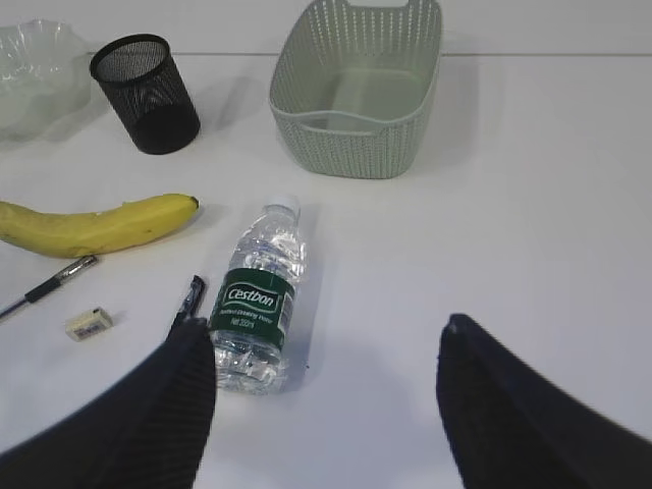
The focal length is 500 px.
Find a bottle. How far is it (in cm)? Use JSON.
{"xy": [255, 305], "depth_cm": 37.4}
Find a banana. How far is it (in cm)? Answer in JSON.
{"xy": [92, 233], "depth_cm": 46.7}
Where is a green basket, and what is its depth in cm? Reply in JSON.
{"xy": [351, 94], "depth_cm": 58.8}
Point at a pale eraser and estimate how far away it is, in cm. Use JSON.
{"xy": [94, 321], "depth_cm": 42.7}
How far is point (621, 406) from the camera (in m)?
0.35
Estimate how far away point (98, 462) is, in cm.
6.4
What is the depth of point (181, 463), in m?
0.09
